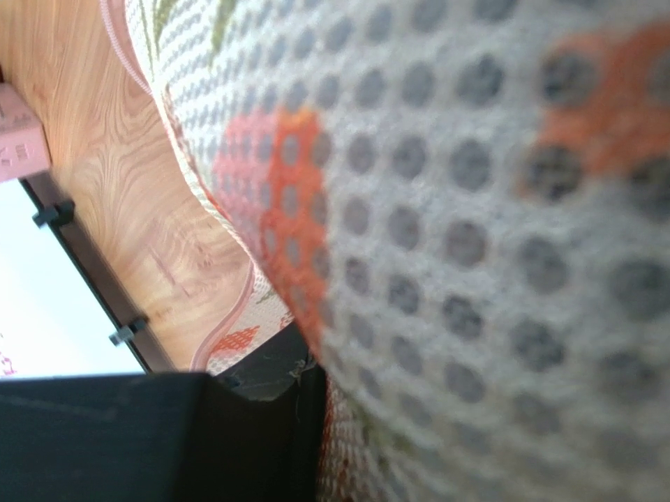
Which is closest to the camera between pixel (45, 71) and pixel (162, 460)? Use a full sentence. Comparing pixel (45, 71) and pixel (162, 460), the smaller distance from the camera belongs to pixel (162, 460).
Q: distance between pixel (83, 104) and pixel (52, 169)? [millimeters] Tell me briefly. distance from pixel (83, 104) to pixel (52, 169) is roughly 184 mm
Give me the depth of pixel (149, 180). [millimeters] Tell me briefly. The image puts pixel (149, 180) at a depth of 313 mm.
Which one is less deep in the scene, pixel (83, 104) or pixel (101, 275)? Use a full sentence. Comparing pixel (83, 104) with pixel (101, 275), the nearer to the camera is pixel (83, 104).
